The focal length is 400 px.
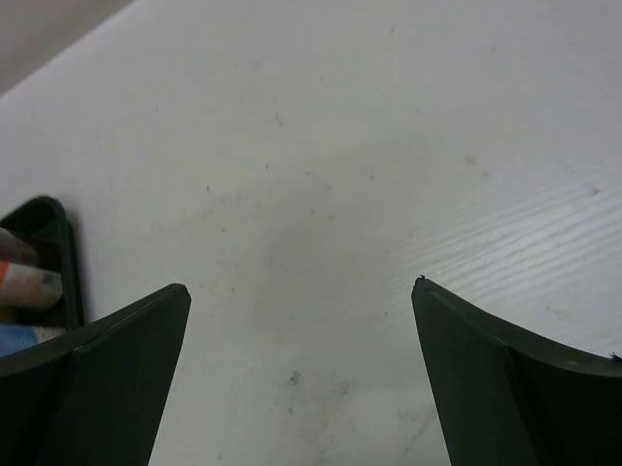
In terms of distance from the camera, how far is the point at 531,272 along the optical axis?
0.211m

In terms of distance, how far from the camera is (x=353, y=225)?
0.258 m

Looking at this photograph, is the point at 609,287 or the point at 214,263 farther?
the point at 214,263

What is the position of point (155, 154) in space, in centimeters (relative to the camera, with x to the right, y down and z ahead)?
(-13.8, -6.9, 34.8)

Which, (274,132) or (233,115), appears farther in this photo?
(233,115)

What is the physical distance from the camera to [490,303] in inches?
8.42

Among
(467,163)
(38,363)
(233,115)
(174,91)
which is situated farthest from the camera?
(174,91)

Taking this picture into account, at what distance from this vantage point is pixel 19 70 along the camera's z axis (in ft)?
1.538

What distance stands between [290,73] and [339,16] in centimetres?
6.0

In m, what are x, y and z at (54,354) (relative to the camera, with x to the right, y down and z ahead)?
(-0.054, 0.025, 0.081)

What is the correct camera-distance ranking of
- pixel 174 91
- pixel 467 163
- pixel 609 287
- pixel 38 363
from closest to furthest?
pixel 38 363, pixel 609 287, pixel 467 163, pixel 174 91

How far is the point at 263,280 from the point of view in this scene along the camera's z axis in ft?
0.890

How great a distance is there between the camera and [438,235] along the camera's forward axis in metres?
0.235

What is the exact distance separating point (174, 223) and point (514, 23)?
282 mm

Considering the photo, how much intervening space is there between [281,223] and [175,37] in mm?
241

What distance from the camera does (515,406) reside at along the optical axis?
0.239 feet

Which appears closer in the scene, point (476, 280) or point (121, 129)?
point (476, 280)

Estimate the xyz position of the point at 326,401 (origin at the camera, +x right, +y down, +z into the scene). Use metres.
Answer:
(0.009, 0.100, 0.232)

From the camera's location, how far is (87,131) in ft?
1.297

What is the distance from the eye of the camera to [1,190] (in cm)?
42.3

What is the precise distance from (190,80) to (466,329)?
34.3 cm

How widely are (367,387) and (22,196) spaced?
39.9cm

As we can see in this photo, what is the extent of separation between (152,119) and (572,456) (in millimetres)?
382
